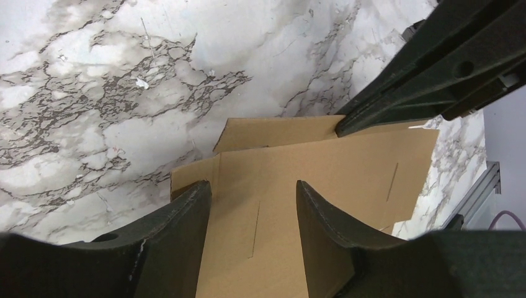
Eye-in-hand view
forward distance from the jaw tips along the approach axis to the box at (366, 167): 2.3 in
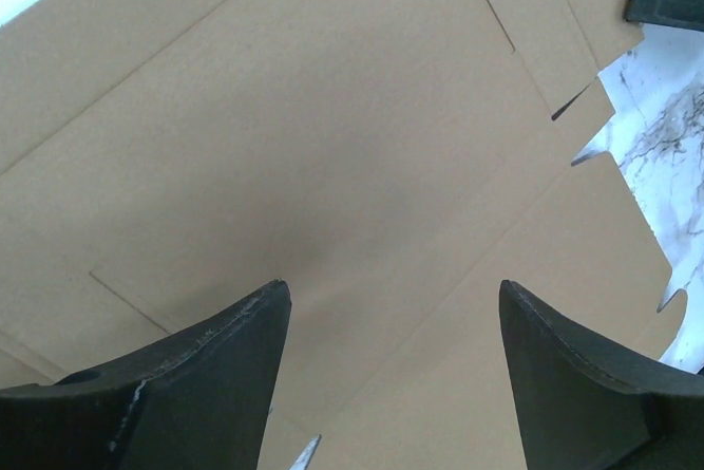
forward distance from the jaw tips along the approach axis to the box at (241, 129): 2.7 in
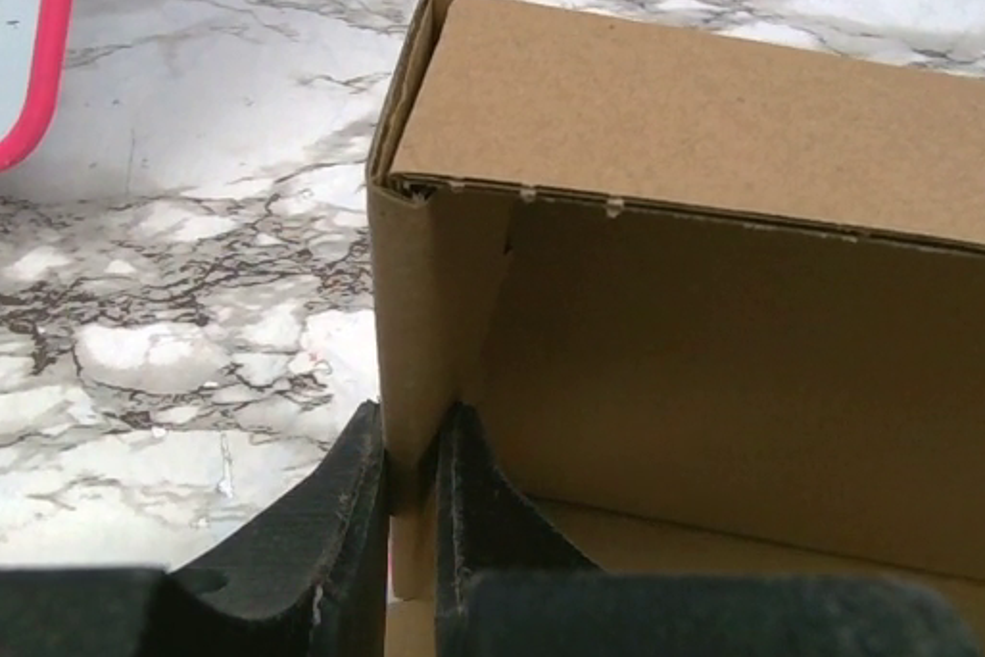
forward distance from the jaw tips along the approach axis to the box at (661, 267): 0.6 in
